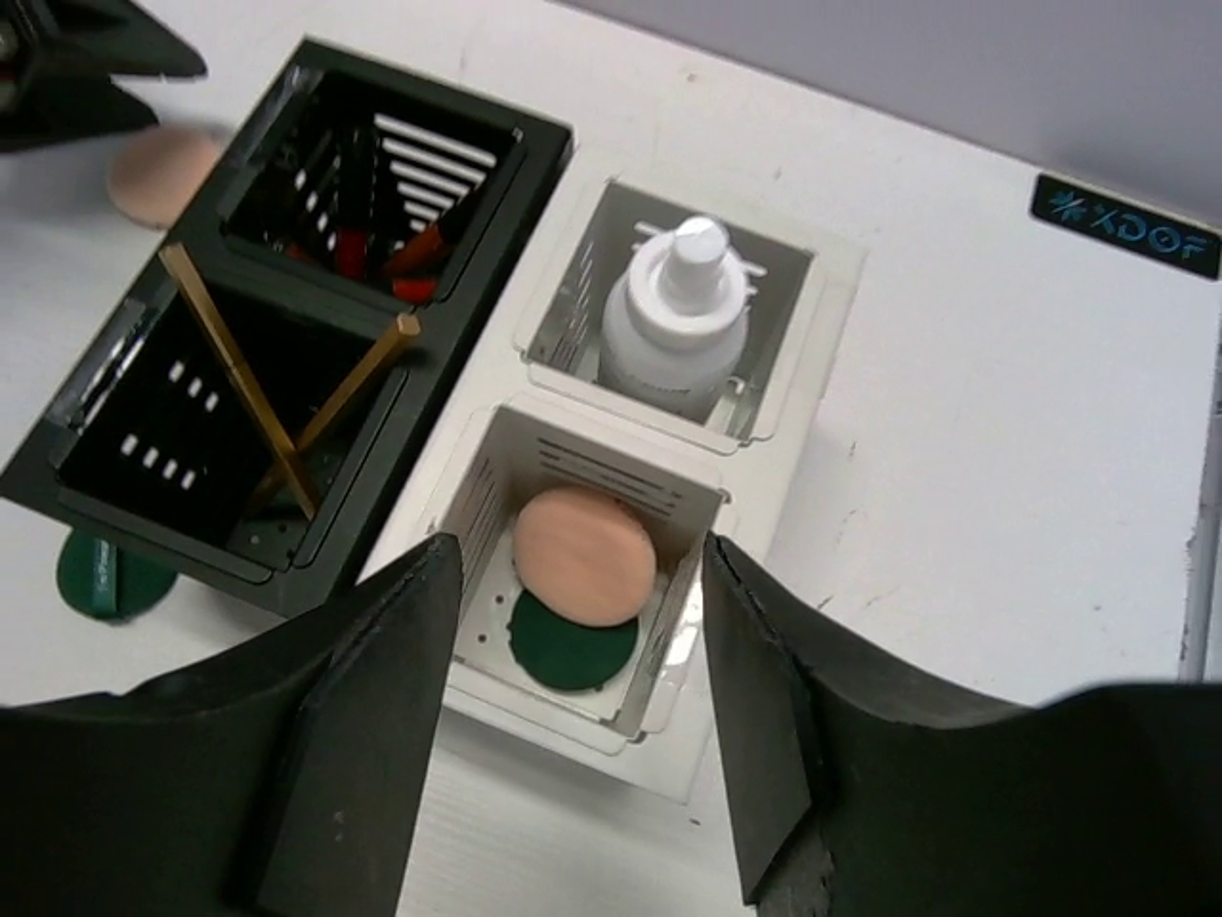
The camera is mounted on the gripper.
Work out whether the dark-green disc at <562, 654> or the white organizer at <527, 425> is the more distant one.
The dark-green disc, I'd say.
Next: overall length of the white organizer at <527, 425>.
Best guess, 0.187 m.
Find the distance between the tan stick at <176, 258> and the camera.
Roughly 0.228 m from the viewpoint.
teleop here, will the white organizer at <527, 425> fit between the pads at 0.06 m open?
No.
